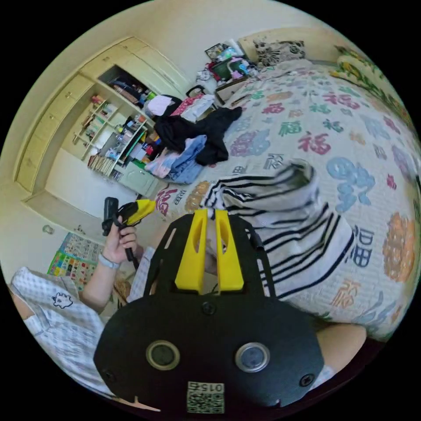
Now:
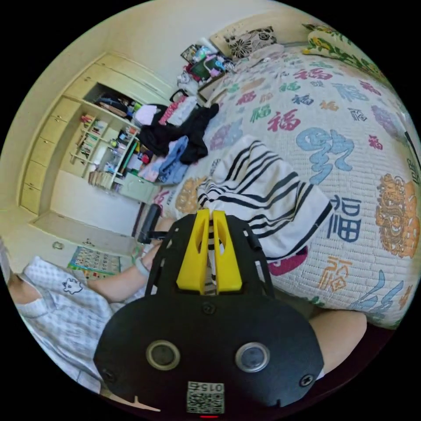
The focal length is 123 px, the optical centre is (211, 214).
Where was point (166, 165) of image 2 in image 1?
[180, 163]
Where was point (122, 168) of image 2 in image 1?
[124, 156]
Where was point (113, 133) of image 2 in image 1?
[121, 119]
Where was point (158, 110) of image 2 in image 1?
[172, 102]
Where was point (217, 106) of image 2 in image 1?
[240, 110]
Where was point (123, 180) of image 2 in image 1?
[123, 168]
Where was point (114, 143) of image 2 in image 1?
[120, 129]
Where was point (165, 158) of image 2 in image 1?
[180, 154]
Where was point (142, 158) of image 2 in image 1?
[146, 149]
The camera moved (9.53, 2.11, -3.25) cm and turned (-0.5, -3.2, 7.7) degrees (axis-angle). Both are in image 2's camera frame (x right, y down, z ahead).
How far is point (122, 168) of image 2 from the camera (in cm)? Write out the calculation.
Match in image 1: (124, 156)
Lens distortion: too large to triangulate
Depth ≈ 202.6 cm
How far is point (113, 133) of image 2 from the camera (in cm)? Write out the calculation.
Match in image 1: (121, 119)
Lens distortion: too large to triangulate
Depth ≈ 200.1 cm
